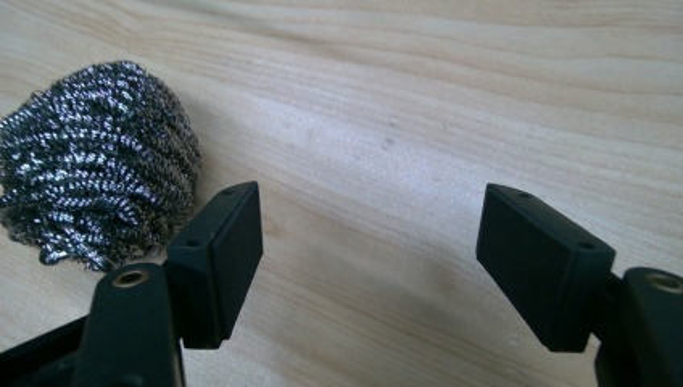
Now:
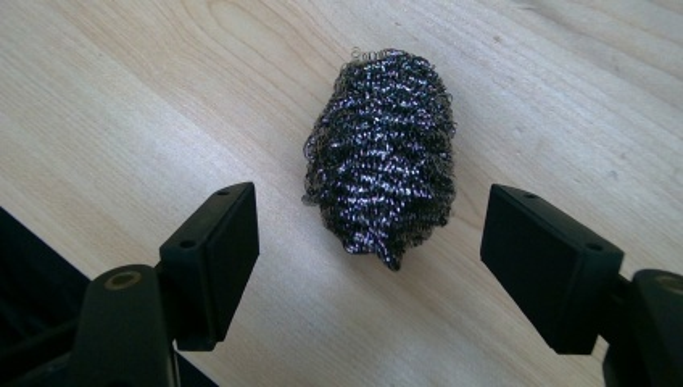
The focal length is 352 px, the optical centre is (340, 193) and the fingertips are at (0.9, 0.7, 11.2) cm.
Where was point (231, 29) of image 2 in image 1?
out of view
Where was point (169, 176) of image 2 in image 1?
out of view
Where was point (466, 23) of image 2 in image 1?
[219, 57]
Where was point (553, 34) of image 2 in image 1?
[296, 48]
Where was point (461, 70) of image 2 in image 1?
[221, 92]
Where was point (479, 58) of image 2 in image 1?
[235, 80]
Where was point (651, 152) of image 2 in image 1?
[415, 114]
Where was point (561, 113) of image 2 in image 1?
[322, 103]
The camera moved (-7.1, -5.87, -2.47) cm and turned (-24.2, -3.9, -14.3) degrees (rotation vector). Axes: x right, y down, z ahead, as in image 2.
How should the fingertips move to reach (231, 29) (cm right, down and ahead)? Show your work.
Match in image 1: out of view, so can't triangulate
Depth by eye ≈ 15.1 cm
Right of the camera = (x − centre x) × depth ÷ focal length = (231 − 340) × 15.1 ÷ 352 = -4.7 cm
Down from the camera = (y − centre y) × depth ÷ focal length = (29 − 193) × 15.1 ÷ 352 = -7.0 cm
From the fingertips = (right, down, depth) − fingertips = (-4.7, -7.0, 15.1) − (0.9, 0.7, 11.2) = (-5.6, -7.7, 3.9) cm
Between the fingers? no
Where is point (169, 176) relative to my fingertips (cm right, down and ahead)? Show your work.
Match in image 1: out of view, so can't triangulate
Depth by eye ≈ 15.9 cm
Right of the camera = (x − centre x) × depth ÷ focal length = (169 − 340) × 15.9 ÷ 352 = -7.7 cm
Down from the camera = (y − centre y) × depth ÷ focal length = (176 − 193) × 15.9 ÷ 352 = -0.8 cm
From the fingertips = (right, down, depth) − fingertips = (-7.7, -0.8, 15.9) − (0.9, 0.7, 11.2) = (-8.6, -1.5, 4.7) cm
Between the fingers? no
